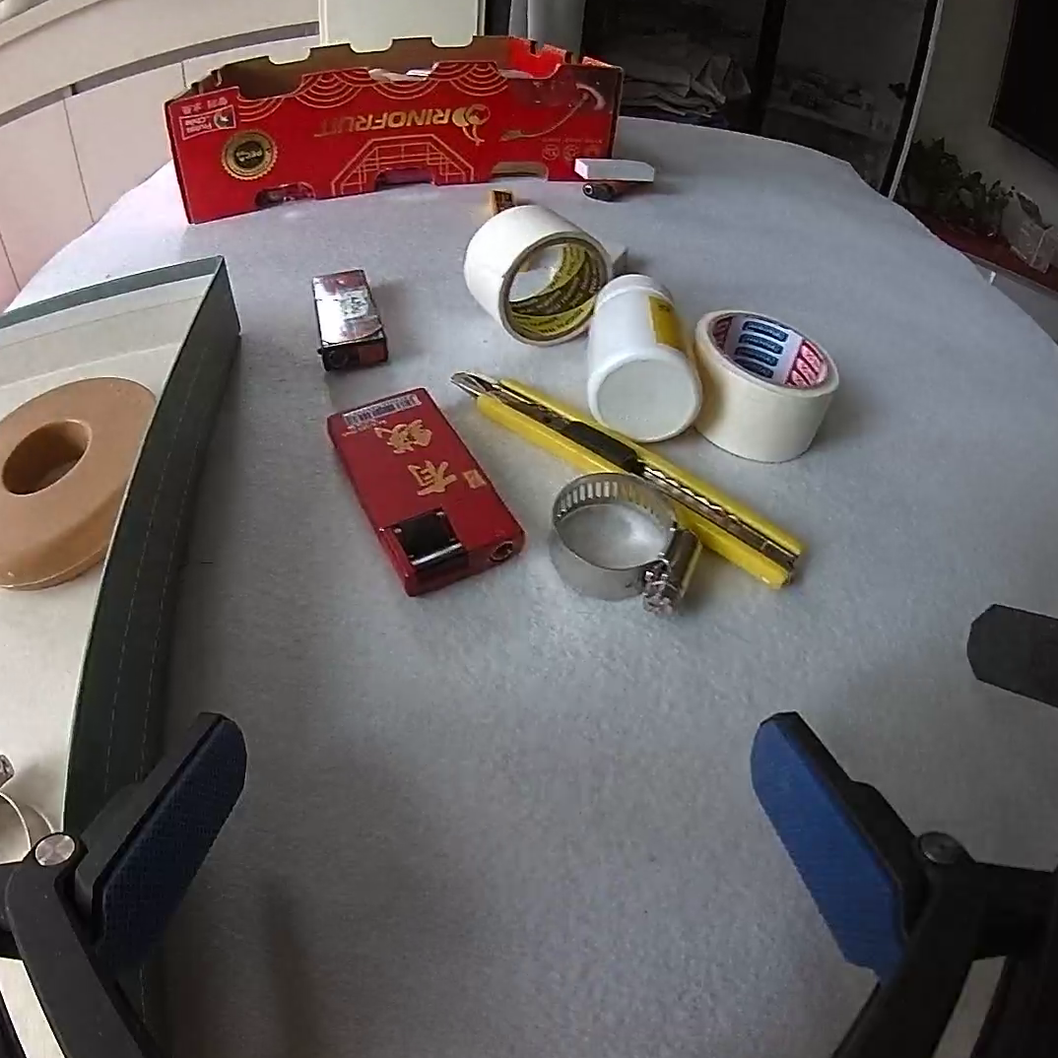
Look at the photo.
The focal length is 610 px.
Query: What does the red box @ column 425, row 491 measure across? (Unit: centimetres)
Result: 3.4 cm, roughly.
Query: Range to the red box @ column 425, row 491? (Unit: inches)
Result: Roughly 6.2 in from the viewpoint.
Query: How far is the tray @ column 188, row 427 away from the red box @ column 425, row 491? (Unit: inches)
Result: Close to 2.9 in.
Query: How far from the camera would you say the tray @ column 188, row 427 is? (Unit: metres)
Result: Depth: 0.158 m.
